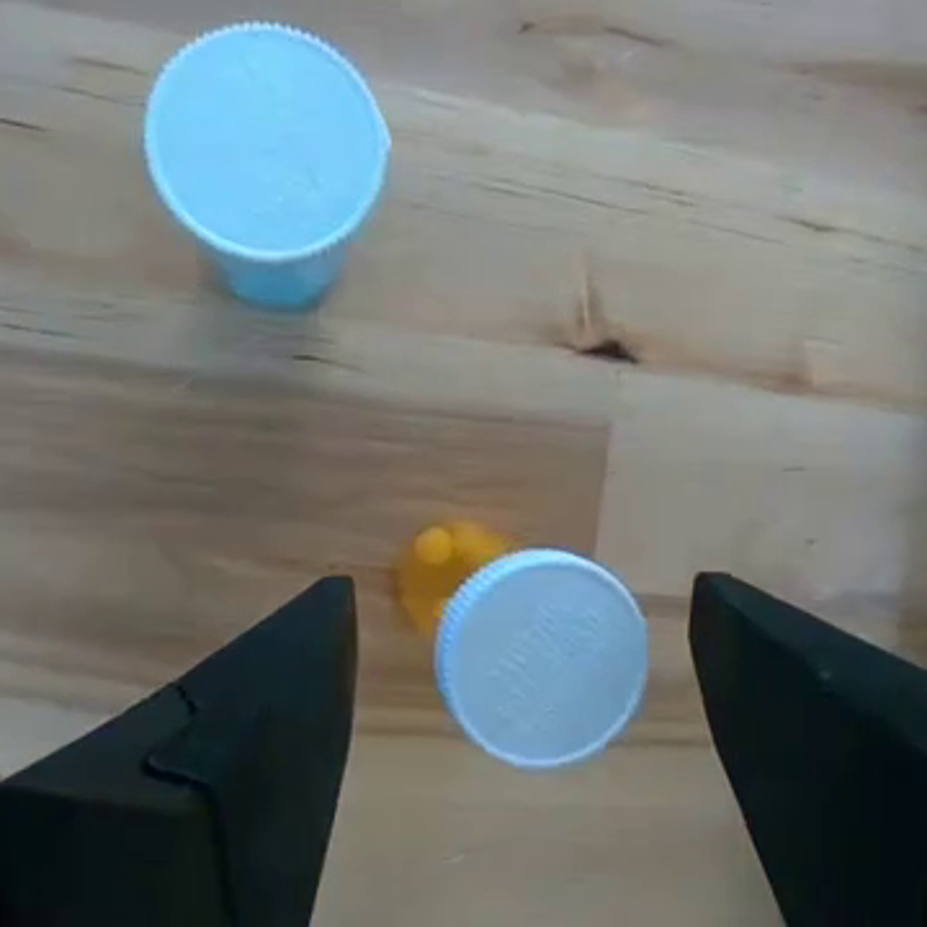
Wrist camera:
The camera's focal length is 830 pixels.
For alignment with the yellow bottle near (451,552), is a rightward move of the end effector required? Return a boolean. false
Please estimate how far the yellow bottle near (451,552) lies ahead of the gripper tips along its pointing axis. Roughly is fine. 5 cm
